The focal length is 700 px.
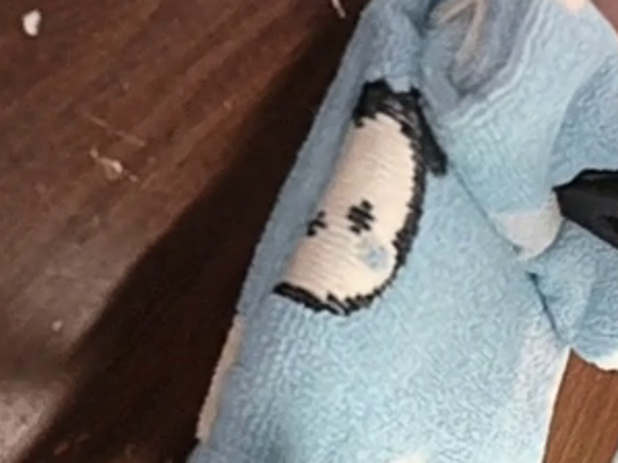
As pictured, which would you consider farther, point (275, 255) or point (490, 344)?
point (490, 344)

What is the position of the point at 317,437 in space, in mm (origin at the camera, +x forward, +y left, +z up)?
(116, -1, -35)

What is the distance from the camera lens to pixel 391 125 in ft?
0.40

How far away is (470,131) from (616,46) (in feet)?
0.15

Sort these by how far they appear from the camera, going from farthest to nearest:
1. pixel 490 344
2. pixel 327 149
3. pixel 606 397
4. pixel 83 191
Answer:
1. pixel 606 397
2. pixel 490 344
3. pixel 327 149
4. pixel 83 191

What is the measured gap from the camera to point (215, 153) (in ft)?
0.40

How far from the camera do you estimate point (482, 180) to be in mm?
140

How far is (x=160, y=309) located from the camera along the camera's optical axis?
116 millimetres

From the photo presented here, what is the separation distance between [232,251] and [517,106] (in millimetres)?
59

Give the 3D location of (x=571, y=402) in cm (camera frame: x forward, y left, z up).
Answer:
(24.3, -9.7, -6.5)

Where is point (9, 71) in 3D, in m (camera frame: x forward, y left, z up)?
(0.093, 0.044, 0.022)

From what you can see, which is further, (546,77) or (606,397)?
(606,397)

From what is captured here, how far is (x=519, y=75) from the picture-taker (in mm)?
120

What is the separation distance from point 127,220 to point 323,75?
0.05 metres

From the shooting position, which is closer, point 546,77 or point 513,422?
point 546,77

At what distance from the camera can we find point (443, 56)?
0.13 meters

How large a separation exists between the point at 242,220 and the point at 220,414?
0.119 feet

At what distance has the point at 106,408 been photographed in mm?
110

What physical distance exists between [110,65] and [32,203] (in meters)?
0.03

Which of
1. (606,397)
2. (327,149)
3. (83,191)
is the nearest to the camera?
(83,191)

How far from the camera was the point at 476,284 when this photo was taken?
0.16m

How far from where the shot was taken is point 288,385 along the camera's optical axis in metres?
0.11
